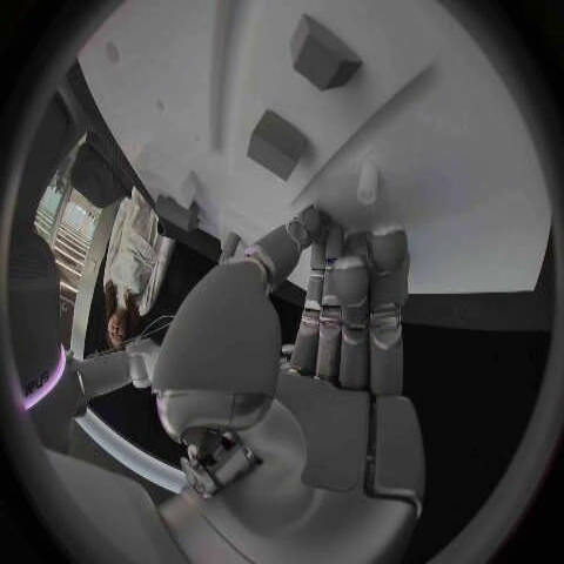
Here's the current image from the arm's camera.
| camera range to the point at (405, 223) | 3 inches |
| camera range to the point at (338, 183) | 3 inches |
| camera range to the point at (423, 253) | 4 inches |
| camera range to the point at (314, 173) | 3 inches |
| camera range to the point at (168, 303) | 31 inches |
| camera range to the point at (261, 186) | 4 inches |
| est. distance the point at (314, 173) to the point at (261, 186) | 2 inches |
| the point at (405, 223) to the point at (338, 183) dist | 2 inches |
